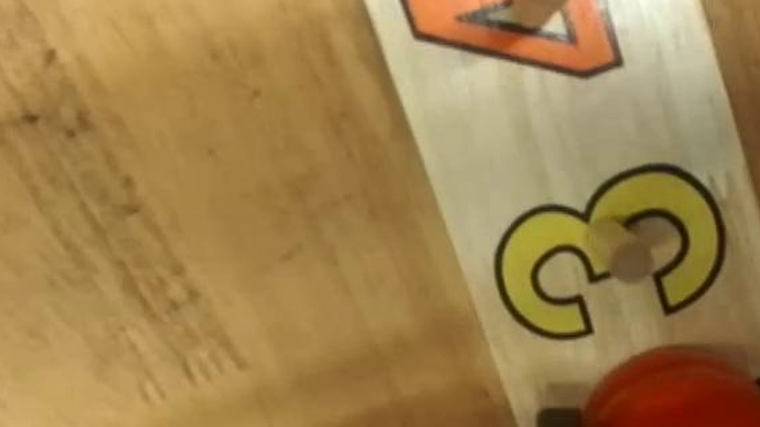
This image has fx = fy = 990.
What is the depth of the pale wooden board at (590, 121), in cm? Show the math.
Actual size ~ 5.6 cm
Opposite edges: (426, 168), (722, 85)
Apparent size = sqrt((722 - 426)**2 + (168 - 85)**2) = 307 px
Distance from the camera = focal length * actual size / apparent size = 990 * 5.6 / 307 = 18.1 cm
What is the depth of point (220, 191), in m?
0.184
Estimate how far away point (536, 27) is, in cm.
17.6
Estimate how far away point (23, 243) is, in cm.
18.6
